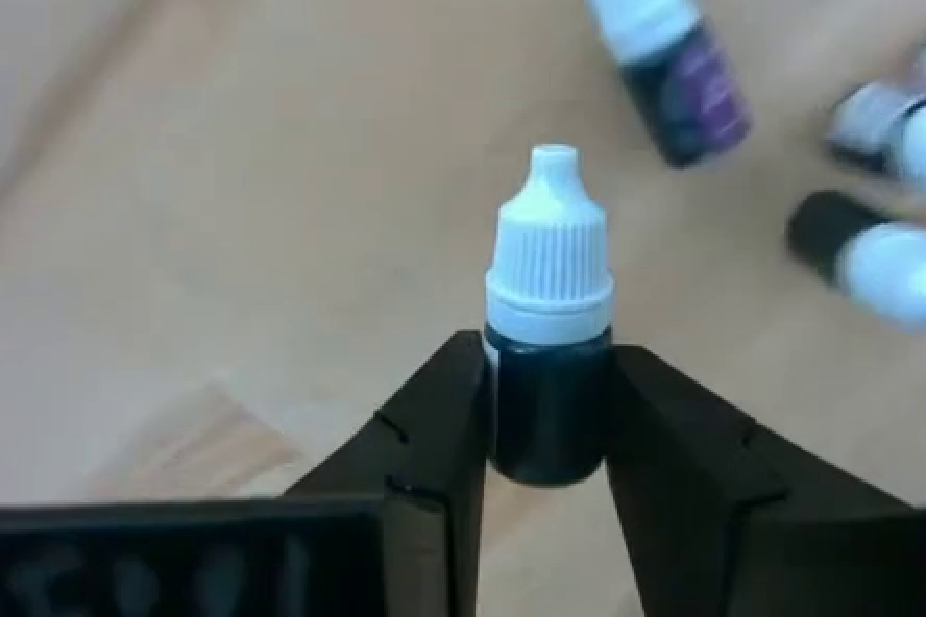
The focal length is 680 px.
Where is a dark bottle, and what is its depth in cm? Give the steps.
Position in the image: (680, 84)
Endpoints: (614, 57), (700, 14)
Size in pixels = sqrt((700 - 614)^2 + (57 - 14)^2) = 96 px
Actual size: about 1.7 cm
Depth = focal length * actual size / size in pixels = 680 * 1.7 / 96 = 12.0 cm
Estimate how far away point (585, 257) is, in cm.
9.3
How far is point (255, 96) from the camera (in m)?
0.138
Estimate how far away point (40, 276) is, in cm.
14.8
